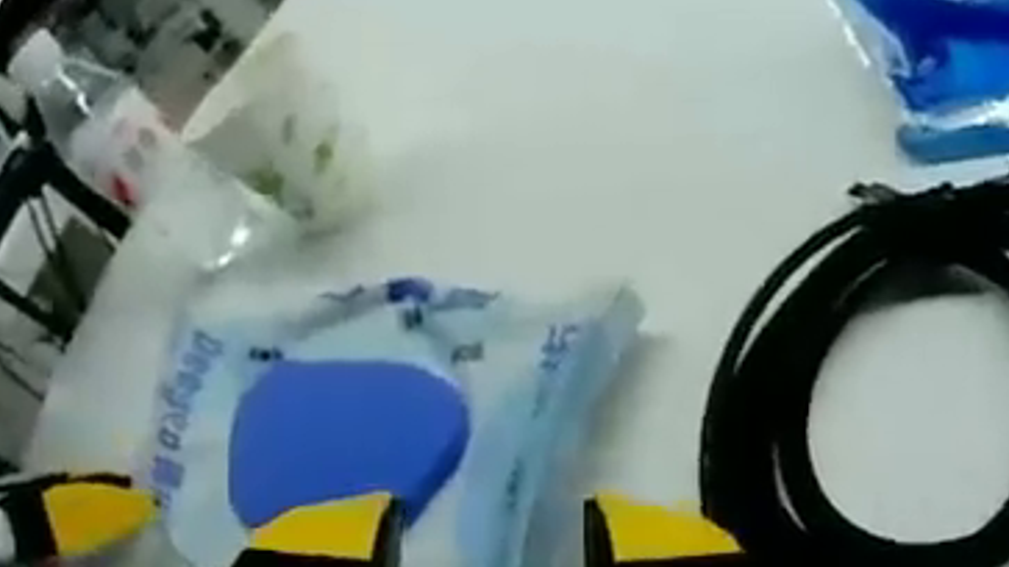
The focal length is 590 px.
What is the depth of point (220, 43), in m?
3.918
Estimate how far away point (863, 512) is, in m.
0.098
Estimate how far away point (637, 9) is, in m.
0.266
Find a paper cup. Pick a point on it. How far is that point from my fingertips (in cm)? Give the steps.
Where the fingertips would meet: pixel (526, 461), depth ≈ 12.8 cm
Paper cup: pixel (273, 126), depth ≈ 24.1 cm
Forward = object depth − fingertip depth = 24.1 − 12.8 = 11.3 cm
Right of the fingertips ≈ -9.9 cm
Down from the fingertips ≈ -9.6 cm
Total distance = √(forward² + right² + down²) = √(11.3² + (-9.9)² + (-9.6)²) = 17.8 cm
